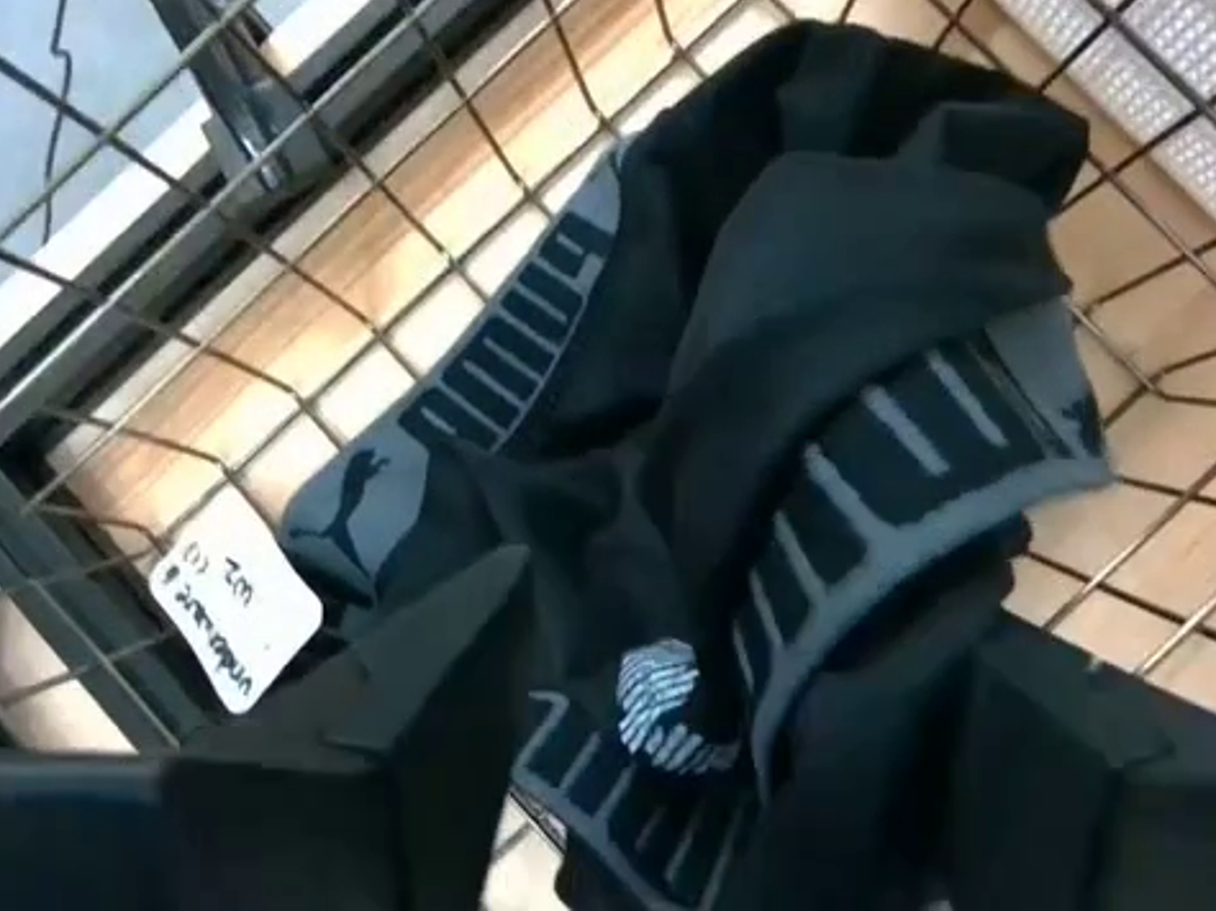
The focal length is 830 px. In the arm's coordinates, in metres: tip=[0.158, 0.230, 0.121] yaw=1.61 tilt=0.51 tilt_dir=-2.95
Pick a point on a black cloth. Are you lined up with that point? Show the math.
Black cloth: at (840, 373)
Going straight down, the gripper lands at: (713, 601)
Offset right in the picture ≈ 0.014 m
Offset up in the picture ≈ 0.024 m
Picture right, in the arm's axes = (cos(yaw), sin(yaw)) = (cos(1.61), sin(1.61)) = (-0.039, 0.999)
Picture up, in the arm's axes = (-sin(yaw), cos(yaw)) = (-0.999, -0.039)
Move = offset right × picture right + offset up × picture up = 0.014 × (-0.039, 0.999) + 0.024 × (-0.999, -0.039) = (-0.025, 0.013) m
Target = tip + move = (0.158, 0.230) + (-0.025, 0.013) = (0.133, 0.243) m
Distance to move = √((-0.025)² + 0.013²) = 0.028 m
Lined up (within 0.02 m)? 0.028 ≥ 0.02, so no
